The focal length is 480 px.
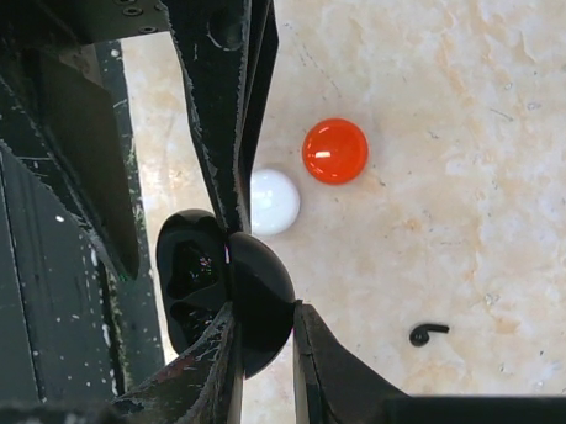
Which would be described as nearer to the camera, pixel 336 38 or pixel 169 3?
pixel 169 3

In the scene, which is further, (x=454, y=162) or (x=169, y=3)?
(x=454, y=162)

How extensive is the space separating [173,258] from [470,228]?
0.30 m

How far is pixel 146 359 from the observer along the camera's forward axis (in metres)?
0.39

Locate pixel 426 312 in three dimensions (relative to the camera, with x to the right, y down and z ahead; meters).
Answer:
(0.114, 0.080, 0.380)

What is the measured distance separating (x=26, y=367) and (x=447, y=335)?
0.34 meters

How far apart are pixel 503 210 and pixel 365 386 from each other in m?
0.34

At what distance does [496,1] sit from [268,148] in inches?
8.10

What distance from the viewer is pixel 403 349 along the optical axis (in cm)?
38.1

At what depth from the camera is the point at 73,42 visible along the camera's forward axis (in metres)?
0.14

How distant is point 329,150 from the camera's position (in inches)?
14.10

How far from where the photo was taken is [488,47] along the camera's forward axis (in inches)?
14.76

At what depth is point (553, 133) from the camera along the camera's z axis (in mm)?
377

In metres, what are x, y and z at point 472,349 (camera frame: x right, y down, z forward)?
(0.154, 0.111, 0.381)

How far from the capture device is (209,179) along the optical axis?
129mm

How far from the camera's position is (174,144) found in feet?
1.23

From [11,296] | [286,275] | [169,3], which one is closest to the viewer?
[169,3]

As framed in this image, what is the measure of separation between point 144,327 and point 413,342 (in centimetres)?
21.5

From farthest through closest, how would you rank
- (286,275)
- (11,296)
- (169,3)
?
(11,296) → (286,275) → (169,3)

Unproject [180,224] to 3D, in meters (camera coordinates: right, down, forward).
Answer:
(-0.029, 0.004, 0.140)

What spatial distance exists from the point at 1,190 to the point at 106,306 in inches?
4.67

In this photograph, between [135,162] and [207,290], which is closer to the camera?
[207,290]

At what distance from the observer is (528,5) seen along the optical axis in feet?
1.23
